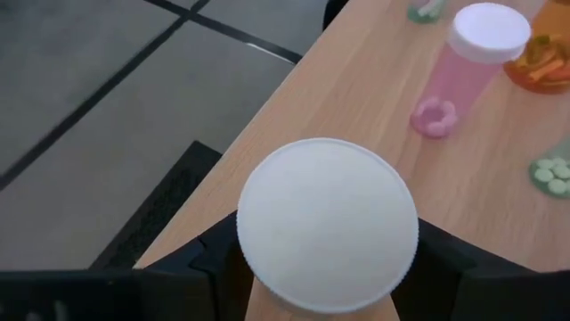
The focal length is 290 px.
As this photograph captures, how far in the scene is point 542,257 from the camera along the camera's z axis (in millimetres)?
124

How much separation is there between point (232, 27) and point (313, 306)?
1.873 meters

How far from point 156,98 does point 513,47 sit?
1.610 meters

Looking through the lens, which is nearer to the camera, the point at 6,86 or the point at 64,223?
the point at 64,223

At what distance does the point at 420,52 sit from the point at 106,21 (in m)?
2.226

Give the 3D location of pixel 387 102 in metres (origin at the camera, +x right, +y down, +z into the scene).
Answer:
(0.058, -0.035, 0.167)

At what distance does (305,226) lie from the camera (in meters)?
0.069

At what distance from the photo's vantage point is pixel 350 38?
0.631 feet

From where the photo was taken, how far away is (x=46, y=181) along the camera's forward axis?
1320 millimetres

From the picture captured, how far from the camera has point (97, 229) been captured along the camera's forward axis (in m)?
1.177

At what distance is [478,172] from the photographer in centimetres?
14.3

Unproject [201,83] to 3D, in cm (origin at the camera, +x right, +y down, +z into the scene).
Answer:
(-45.3, -41.8, 151.2)

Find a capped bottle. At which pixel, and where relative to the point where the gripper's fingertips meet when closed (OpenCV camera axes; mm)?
(327,224), offset (-1, -5, -41)

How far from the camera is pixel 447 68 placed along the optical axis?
0.118 meters

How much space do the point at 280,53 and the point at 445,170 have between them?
5.119ft

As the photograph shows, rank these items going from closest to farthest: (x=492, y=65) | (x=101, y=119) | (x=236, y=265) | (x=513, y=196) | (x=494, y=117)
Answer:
1. (x=236, y=265)
2. (x=492, y=65)
3. (x=513, y=196)
4. (x=494, y=117)
5. (x=101, y=119)

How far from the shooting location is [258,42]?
5.344 feet

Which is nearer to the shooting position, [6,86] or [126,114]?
[126,114]
